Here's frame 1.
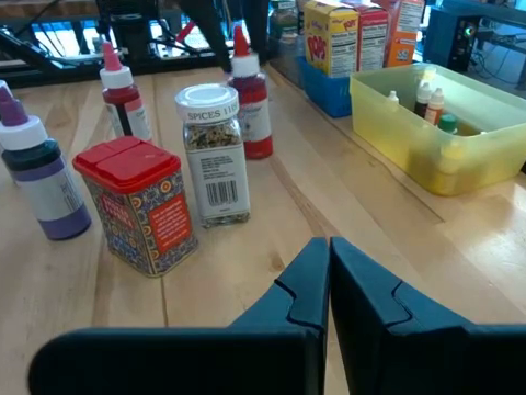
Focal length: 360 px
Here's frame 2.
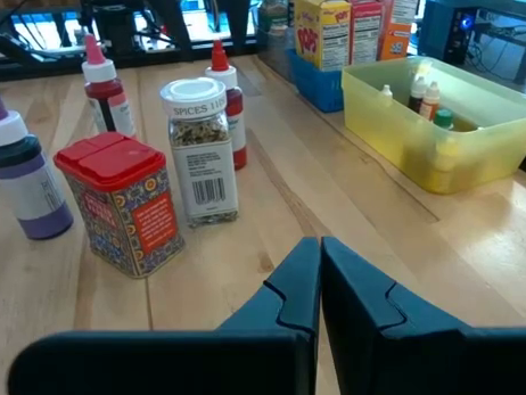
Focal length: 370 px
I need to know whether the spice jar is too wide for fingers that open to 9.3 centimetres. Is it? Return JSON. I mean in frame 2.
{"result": false}

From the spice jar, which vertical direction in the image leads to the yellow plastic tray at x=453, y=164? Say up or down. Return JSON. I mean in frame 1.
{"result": "down"}

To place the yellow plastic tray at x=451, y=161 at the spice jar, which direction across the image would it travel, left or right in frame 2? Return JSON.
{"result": "left"}

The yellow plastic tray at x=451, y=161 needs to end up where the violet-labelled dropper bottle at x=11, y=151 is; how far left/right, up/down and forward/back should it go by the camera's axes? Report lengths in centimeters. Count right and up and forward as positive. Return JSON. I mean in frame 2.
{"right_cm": -32.3, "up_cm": 0.0, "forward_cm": -6.6}

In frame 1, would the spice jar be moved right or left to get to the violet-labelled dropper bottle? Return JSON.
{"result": "left"}

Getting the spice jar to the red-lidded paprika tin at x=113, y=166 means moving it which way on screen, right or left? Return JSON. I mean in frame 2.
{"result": "left"}

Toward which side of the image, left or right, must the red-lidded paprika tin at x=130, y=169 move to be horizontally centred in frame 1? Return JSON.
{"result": "right"}

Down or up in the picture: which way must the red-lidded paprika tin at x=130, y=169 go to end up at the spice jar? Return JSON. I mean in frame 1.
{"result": "up"}

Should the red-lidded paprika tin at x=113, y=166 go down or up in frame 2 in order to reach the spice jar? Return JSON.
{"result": "up"}

